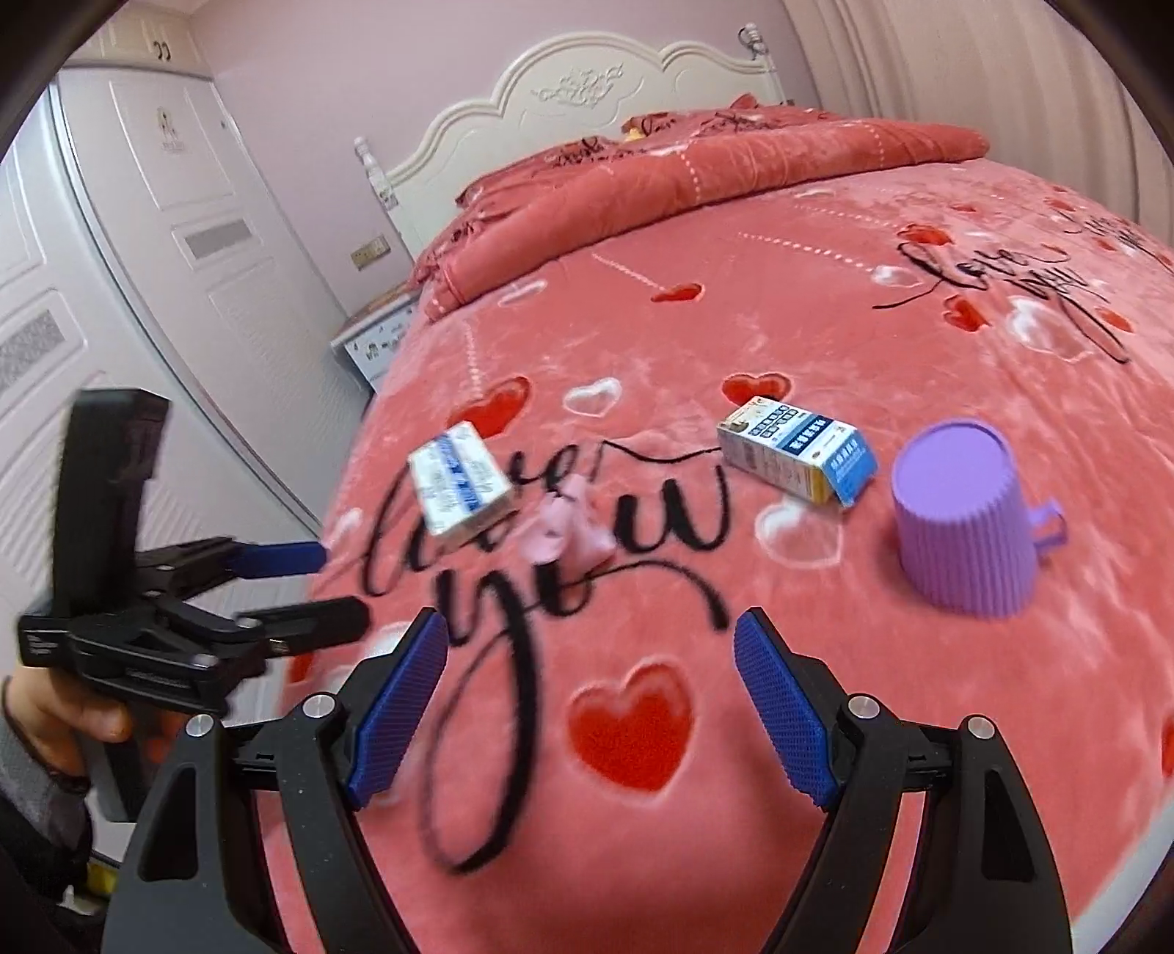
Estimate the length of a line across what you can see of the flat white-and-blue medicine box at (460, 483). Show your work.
Physical size ≈ 6.0 cm
Edge pixels: (421, 509), (495, 461)
Apparent size = √((495 − 421)² + (509 − 461)²) = 88 px
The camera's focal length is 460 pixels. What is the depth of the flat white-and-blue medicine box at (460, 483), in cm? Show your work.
Depth = focal length × physical size / apparent size = 460 × 6.0 / 88 = 31.4 cm
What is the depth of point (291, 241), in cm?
139.1
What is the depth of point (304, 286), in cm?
143.1
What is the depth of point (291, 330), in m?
1.271
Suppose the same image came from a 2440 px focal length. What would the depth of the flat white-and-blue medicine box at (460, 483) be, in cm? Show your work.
Depth = focal length × physical size / apparent size = 2440 × 6.0 / 88 = 166.4 cm
